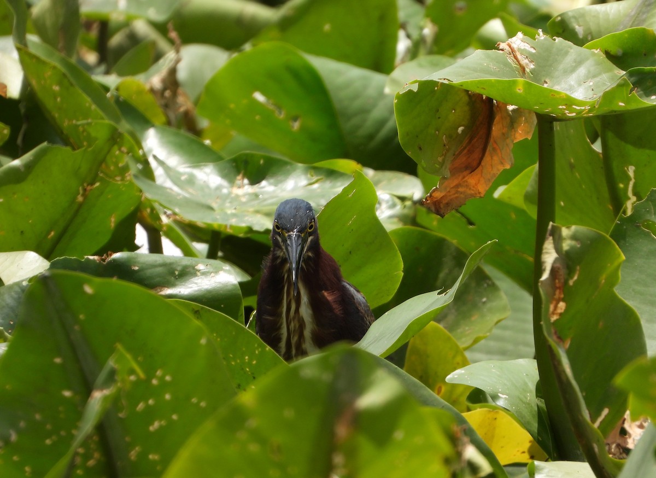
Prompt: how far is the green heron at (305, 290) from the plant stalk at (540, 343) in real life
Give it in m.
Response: 0.48

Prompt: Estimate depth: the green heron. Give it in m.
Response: 1.54

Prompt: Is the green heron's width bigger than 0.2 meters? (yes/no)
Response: No

